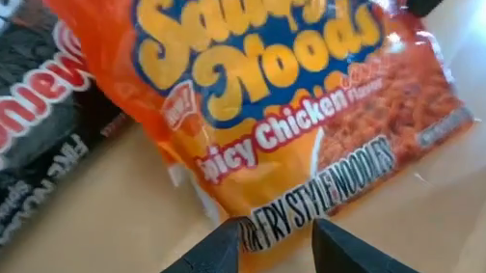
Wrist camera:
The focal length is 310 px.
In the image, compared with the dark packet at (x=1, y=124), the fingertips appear lower.
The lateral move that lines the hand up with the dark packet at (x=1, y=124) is 9 cm left.
